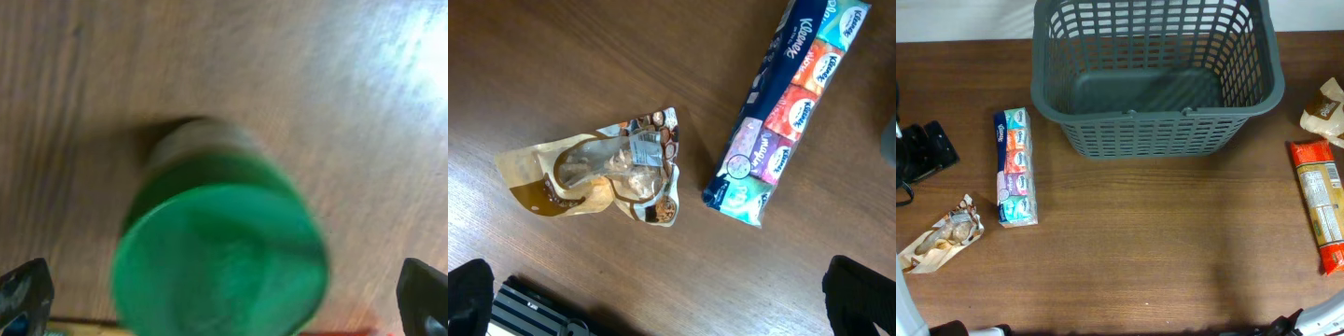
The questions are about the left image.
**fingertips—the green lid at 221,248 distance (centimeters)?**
0.8 centimeters.

